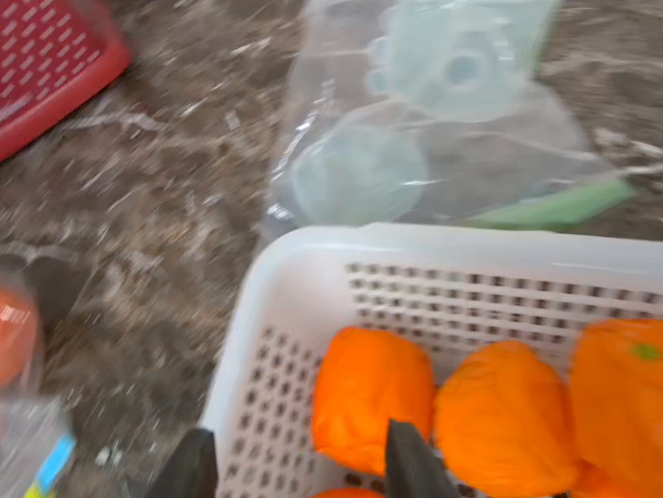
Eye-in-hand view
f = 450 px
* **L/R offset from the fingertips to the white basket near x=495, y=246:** right 0.091 m
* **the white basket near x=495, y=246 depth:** 0.215 m
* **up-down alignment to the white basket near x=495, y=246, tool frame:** down 0.030 m
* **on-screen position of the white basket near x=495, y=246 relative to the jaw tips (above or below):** above
